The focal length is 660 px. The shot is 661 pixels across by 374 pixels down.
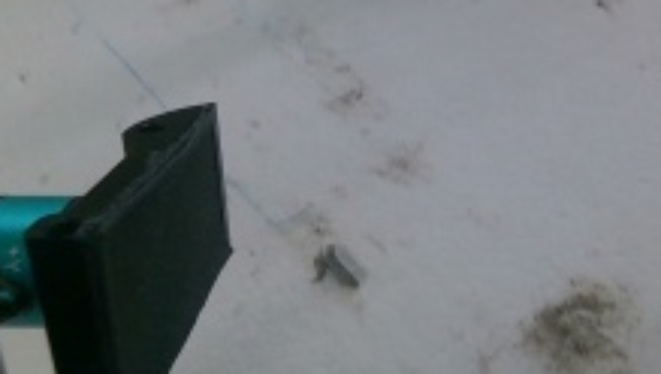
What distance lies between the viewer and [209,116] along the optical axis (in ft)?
0.328

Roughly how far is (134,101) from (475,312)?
5.61 inches

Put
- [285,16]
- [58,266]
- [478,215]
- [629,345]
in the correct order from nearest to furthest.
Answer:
[58,266] < [629,345] < [478,215] < [285,16]

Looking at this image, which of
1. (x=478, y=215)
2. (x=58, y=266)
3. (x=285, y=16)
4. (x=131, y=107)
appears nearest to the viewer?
(x=58, y=266)

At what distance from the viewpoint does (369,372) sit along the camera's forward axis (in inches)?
6.24

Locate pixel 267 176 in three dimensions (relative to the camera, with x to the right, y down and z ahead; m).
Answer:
(-0.019, -0.004, 0.206)

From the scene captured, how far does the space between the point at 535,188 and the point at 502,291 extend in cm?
4.0

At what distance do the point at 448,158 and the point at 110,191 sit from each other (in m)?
0.142

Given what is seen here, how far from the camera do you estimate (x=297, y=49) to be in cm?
25.3

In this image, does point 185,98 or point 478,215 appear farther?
point 185,98

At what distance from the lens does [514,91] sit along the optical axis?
226mm

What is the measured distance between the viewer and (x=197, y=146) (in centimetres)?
9.5

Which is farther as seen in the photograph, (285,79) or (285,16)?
(285,16)

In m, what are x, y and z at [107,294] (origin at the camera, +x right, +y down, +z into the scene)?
(-0.023, 0.011, 0.073)

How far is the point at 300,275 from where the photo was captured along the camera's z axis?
0.180m

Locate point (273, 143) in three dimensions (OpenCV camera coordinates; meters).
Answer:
(-0.018, -0.015, 0.217)

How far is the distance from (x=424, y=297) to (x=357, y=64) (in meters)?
0.104

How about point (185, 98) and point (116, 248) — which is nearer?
point (116, 248)

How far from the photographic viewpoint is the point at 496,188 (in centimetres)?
19.5

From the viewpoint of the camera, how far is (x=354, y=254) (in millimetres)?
183

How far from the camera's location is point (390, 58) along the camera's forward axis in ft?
0.802

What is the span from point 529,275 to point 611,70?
3.99 inches

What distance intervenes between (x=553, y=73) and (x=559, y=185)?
57mm
